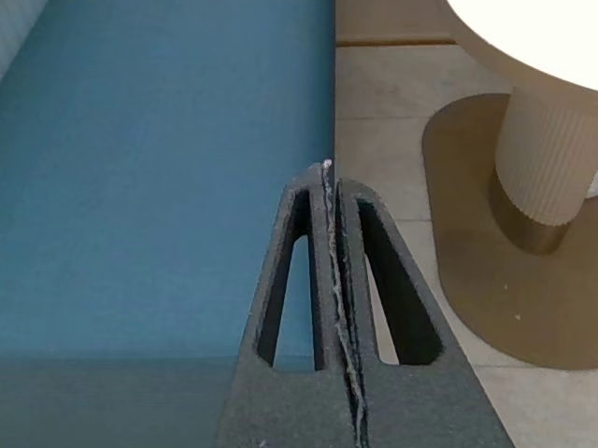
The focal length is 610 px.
### Would you say pixel 411,157 is behind the blue bench seat at 139,150, depth-wise, from the camera's view? Yes or no?
Yes.

### Could you estimate how far pixel 469,285 is from the camera? I need it in mm.
About 1152 mm.

### camera to pixel 78,271 distance pls
I need it in mm.
About 647 mm.

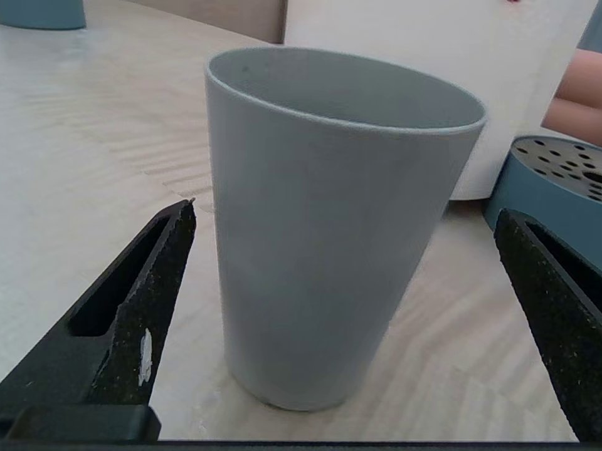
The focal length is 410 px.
### Would you say pixel 552,285 is behind pixel 70,429, depth-wise, from the camera's view? Yes or no?
Yes.

### Could you estimate how far pixel 200,364 is from the camera? I need it in mm.
About 162 mm.

### camera to the cup at 333,250 distance pls
I need it in mm.
About 103 mm.

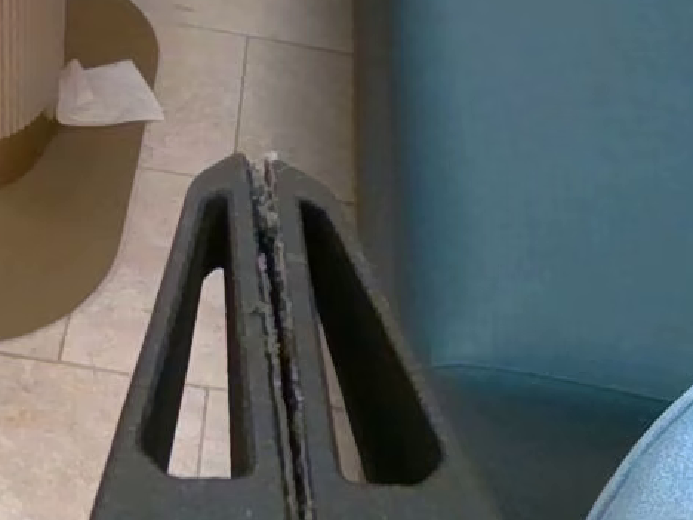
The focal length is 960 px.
### Could you estimate how far pixel 690,424 is from the camera? I need it in mm.
About 355 mm.

### camera to pixel 576,163 distance pls
I need it in mm.
About 813 mm.

